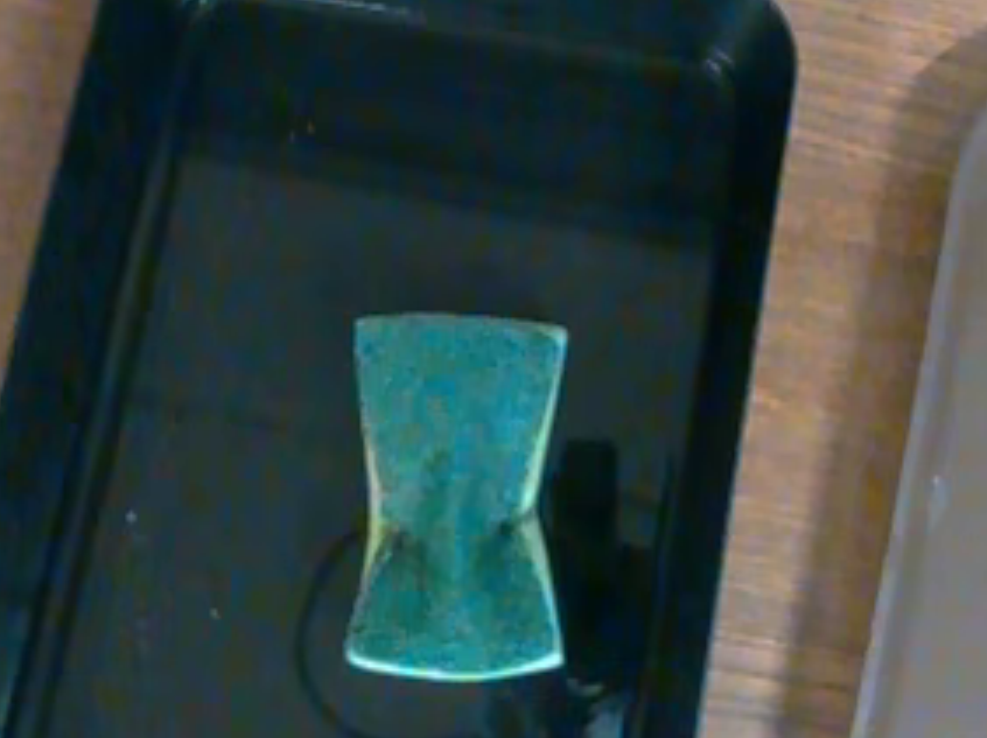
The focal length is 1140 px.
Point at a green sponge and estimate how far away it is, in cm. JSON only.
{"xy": [453, 620], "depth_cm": 28.4}
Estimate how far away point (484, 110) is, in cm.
33.9
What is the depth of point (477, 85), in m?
0.341
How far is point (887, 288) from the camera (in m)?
0.325
